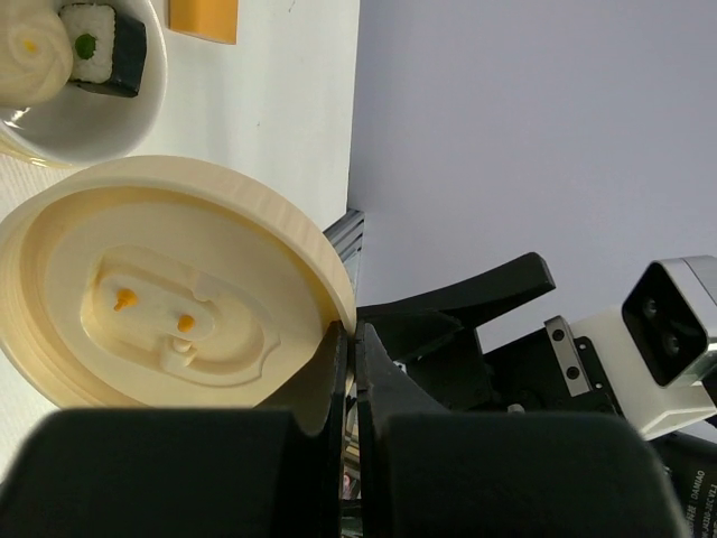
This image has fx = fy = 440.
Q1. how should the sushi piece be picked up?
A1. gently, with a light grip on its sides

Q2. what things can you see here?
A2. there's a cream oval lid, a white bowl with a sushi piece and a pale bun-like item, an orange block, and black gripper parts with a second robot arm.

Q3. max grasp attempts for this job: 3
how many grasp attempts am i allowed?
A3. 3 attempts

Q4. quick q: the surface at x=671, y=73 farther from cam than the surface at x=354, y=194? (Y/N)
A4. N

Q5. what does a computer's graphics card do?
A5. it handles the calculations needed to draw images and video on the screen.

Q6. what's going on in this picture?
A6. a black gripper is holding the edge of a cream oval lid over a white table, with a bowl of food-like items nearby and another robot arm off to the right.

Q7. Which is the far one, the cream lid at x=158, y=281 or the surface at x=207, y=461? Reply in plain English.
A7. Of the cream lid at x=158, y=281 and the surface at x=207, y=461, the one sitting further away is the cream lid at x=158, y=281.

